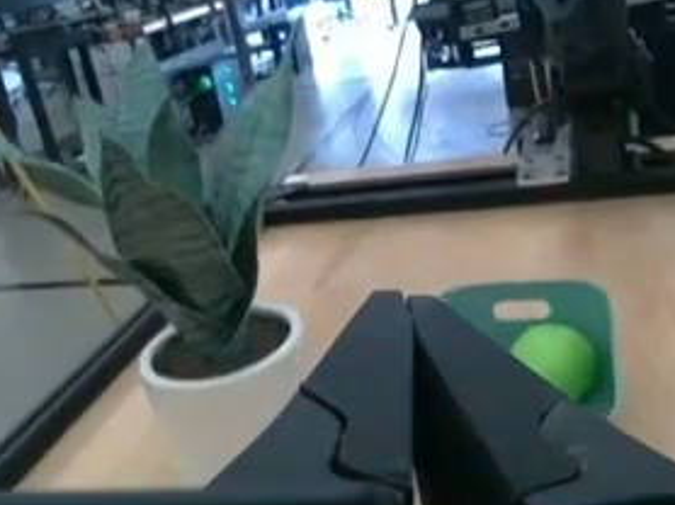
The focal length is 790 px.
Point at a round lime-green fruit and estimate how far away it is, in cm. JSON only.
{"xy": [554, 348], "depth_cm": 43.5}
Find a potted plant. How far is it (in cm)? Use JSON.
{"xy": [166, 183], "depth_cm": 38.5}
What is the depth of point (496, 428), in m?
0.069
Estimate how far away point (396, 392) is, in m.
0.076
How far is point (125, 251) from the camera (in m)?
0.374
